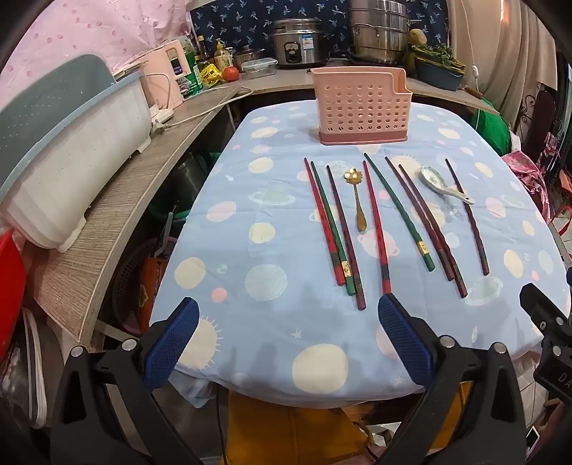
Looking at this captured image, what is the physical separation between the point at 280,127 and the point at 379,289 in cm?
42.0

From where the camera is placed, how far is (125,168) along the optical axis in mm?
365

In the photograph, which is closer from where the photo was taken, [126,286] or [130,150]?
[130,150]

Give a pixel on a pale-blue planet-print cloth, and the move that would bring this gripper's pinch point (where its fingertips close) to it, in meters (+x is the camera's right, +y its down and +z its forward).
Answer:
[272, 200], offset (-0.022, -0.081, 0.192)

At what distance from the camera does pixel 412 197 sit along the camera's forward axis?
0.921 feet

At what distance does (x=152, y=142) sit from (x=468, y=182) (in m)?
0.665

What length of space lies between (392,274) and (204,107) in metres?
0.585

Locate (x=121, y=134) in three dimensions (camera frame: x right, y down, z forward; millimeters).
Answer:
(-322, -190, 306)

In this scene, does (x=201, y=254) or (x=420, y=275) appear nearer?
(x=420, y=275)

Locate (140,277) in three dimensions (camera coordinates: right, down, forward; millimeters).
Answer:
(-334, 103, 413)

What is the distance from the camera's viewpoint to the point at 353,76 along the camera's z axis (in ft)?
0.939

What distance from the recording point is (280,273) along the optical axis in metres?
0.247

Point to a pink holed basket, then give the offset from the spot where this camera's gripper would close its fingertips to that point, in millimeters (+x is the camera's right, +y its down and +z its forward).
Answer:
(361,106), offset (133, -259, 199)

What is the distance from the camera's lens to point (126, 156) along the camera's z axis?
13.66 inches

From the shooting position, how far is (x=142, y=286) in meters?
0.399

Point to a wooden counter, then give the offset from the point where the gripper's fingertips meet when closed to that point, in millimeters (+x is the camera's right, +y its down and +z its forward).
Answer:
(118,215), offset (-256, -60, 131)

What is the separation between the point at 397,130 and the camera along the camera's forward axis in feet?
1.200

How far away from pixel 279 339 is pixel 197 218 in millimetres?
224

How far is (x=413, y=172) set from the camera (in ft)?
1.039

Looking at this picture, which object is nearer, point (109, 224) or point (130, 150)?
point (109, 224)
